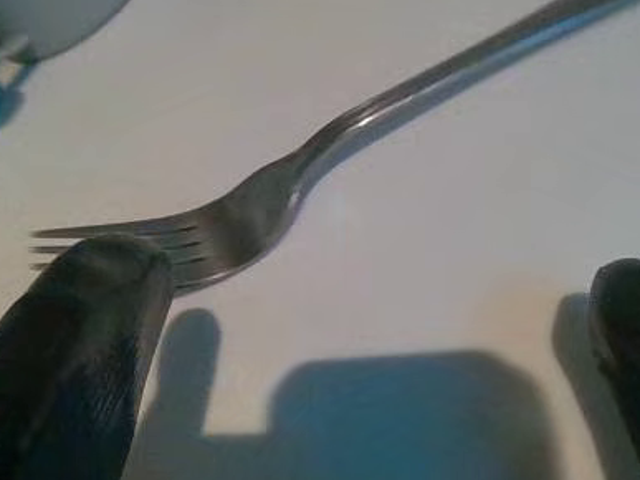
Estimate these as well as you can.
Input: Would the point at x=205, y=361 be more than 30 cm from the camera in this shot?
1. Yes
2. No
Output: 2.
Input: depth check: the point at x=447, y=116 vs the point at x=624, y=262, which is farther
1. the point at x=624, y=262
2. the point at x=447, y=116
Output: 2.
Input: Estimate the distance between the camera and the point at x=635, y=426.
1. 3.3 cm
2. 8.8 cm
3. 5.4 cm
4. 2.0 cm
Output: 2.
